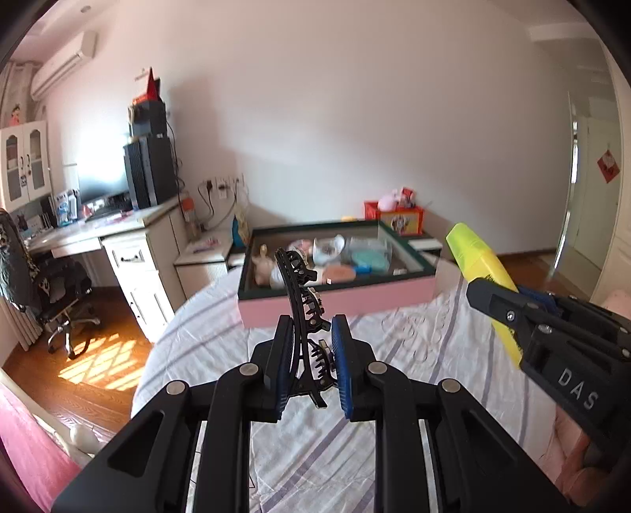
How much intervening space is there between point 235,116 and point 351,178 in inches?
31.33

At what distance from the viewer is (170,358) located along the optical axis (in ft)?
0.833

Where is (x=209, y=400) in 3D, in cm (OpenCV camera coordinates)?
(-3.4, 4.8, 6.8)

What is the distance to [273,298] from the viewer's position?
0.983 feet

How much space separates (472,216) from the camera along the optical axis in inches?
62.41

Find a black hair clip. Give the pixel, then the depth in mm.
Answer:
(302, 316), 119 mm

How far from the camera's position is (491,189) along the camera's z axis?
1497 mm

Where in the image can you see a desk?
(99,233)

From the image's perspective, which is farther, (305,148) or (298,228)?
(305,148)

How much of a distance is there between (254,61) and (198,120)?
485 millimetres

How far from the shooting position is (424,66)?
110.0 cm

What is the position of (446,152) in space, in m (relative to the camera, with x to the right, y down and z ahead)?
(0.944, -0.739, 1.366)

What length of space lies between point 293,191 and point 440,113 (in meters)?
1.153

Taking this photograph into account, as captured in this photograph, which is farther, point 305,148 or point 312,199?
point 312,199

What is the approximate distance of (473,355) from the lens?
9.15 inches

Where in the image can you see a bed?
(394, 336)

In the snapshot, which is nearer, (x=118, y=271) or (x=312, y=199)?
(x=118, y=271)

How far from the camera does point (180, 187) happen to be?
1315mm

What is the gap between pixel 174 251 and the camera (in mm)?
1152

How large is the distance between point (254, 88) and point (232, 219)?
0.819m
